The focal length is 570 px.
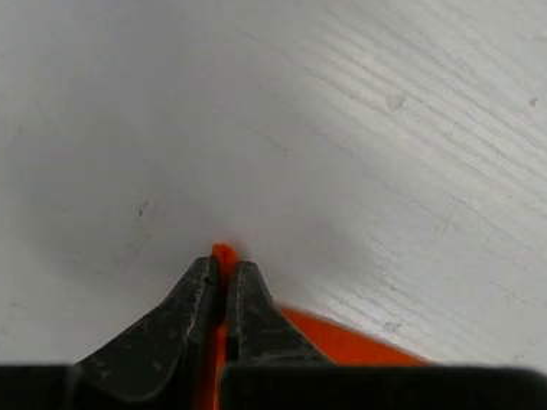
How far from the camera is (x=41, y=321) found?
0.157 metres

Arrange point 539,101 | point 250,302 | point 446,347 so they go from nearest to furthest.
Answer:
1. point 250,302
2. point 539,101
3. point 446,347

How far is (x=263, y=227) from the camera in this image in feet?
0.480

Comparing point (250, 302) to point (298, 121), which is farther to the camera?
point (298, 121)

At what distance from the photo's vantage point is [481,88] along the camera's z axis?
0.134m

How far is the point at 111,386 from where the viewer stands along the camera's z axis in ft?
0.228

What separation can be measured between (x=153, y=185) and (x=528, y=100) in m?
0.093

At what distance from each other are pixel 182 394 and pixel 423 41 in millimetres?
96

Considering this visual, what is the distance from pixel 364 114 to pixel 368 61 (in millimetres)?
12

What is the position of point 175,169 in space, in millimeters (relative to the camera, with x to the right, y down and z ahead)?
(-25, -9, 142)

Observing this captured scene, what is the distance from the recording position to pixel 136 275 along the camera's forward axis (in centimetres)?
15.1

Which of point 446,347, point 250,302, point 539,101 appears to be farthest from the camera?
point 446,347

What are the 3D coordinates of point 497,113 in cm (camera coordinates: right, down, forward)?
(5.3, -2.2, 13.6)

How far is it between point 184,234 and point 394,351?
0.066m

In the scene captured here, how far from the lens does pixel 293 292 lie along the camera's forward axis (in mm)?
152

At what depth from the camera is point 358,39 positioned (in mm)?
131

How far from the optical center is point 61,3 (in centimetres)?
12.9

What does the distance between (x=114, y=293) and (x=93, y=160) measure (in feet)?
0.123

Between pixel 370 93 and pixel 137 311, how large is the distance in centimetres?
8.4

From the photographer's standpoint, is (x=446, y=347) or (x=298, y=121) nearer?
(x=298, y=121)

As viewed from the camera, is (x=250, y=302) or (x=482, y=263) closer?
(x=250, y=302)

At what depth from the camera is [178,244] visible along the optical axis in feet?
0.486

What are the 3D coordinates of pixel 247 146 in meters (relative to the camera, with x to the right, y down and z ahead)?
(-0.006, -0.014, 0.139)
